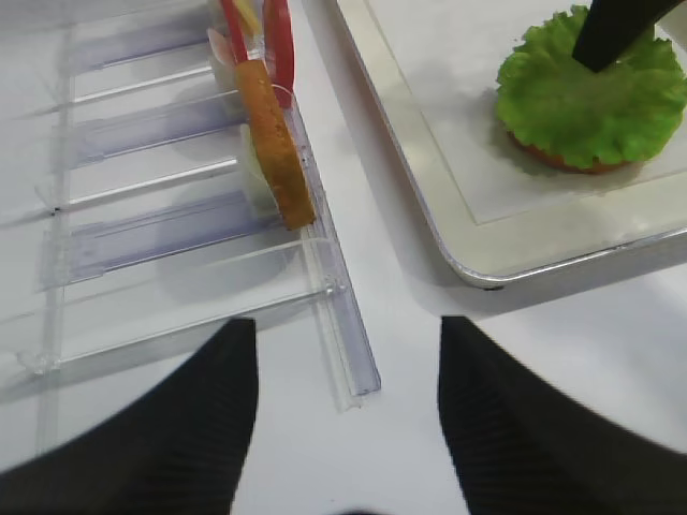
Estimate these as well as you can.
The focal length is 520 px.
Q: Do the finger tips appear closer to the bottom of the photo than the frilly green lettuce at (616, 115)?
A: Yes
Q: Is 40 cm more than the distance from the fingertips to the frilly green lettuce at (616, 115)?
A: Yes
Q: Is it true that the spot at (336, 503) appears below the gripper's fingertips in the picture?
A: Yes
